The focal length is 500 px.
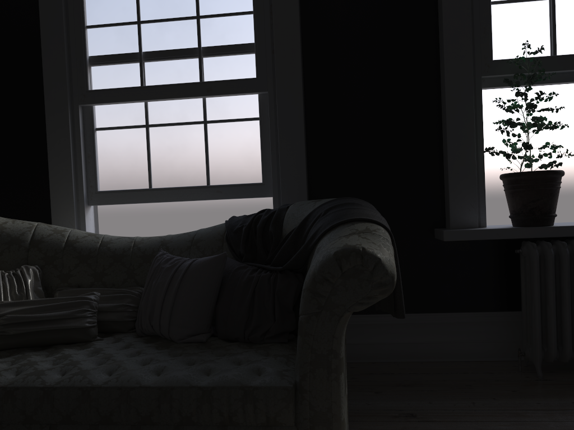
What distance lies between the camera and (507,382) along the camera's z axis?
2960 mm

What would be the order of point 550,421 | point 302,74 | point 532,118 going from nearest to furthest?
1. point 550,421
2. point 532,118
3. point 302,74

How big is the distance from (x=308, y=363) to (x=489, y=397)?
1443mm

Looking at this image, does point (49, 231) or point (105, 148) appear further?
point (105, 148)

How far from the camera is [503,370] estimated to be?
3161 millimetres

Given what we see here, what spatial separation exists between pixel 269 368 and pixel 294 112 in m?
1.89

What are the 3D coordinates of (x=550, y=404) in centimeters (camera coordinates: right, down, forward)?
(138, 95, 261)

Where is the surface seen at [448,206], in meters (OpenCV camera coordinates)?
(1.07, -0.12, 3.31)

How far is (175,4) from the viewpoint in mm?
3470

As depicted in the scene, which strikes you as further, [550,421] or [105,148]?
[105,148]

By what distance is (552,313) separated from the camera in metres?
2.98

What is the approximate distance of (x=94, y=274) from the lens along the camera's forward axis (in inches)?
116

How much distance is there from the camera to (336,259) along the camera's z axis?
1828 mm

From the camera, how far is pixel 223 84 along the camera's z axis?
3.43 m

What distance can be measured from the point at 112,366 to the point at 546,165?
106 inches

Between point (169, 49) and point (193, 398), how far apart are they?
2.51 m

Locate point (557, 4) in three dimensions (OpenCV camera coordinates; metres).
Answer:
(1.74, -1.43, 3.21)

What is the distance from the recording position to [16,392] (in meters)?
2.01

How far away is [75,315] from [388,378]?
187cm

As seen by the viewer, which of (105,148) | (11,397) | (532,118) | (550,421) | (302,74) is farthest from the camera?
(105,148)

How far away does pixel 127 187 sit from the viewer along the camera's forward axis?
11.8 ft

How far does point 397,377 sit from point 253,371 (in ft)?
4.75
